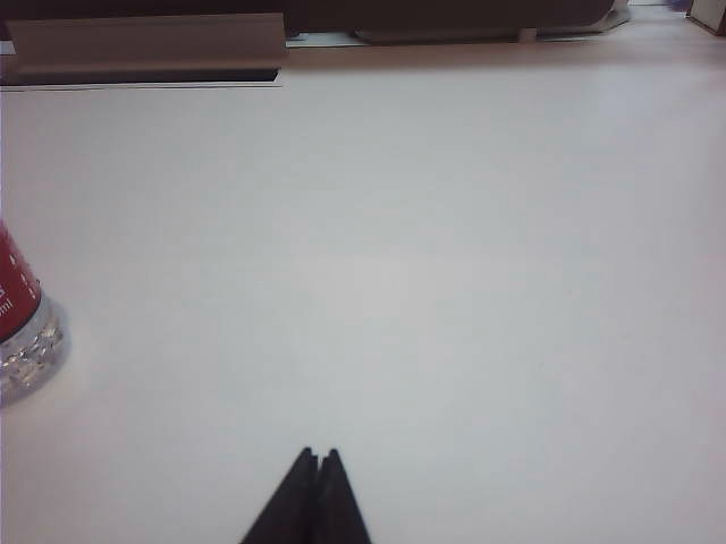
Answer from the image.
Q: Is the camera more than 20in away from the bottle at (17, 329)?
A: No
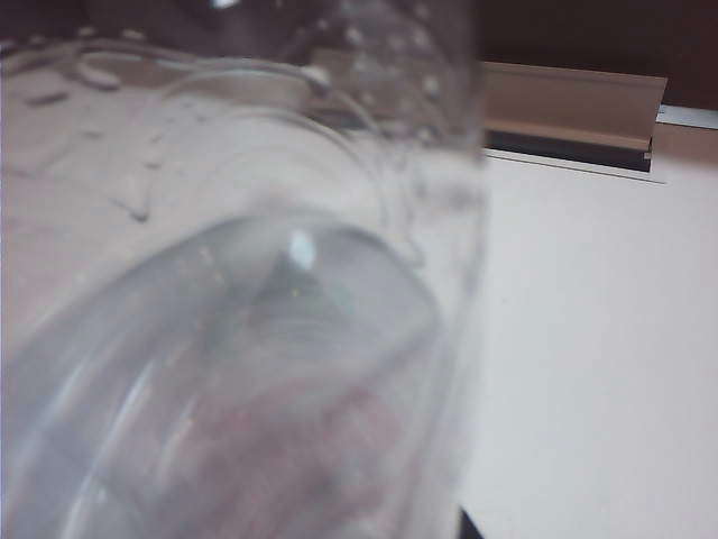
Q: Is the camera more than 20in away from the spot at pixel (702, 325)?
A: No
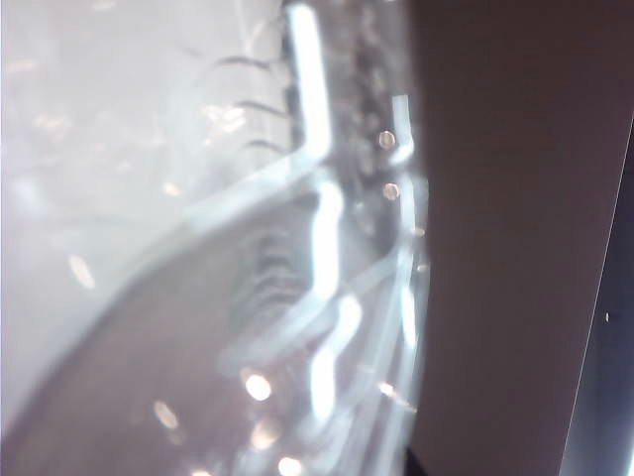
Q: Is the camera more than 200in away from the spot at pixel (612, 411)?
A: No
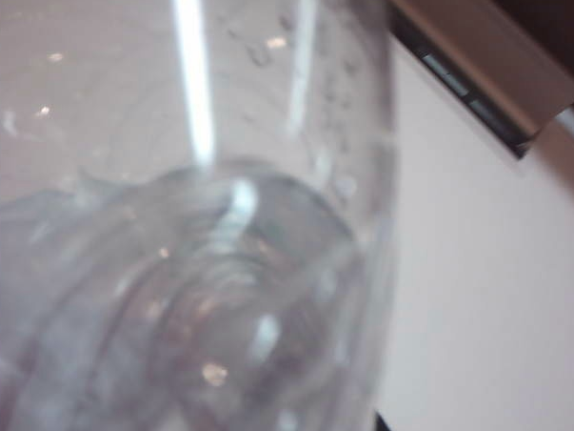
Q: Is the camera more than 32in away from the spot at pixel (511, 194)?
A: No
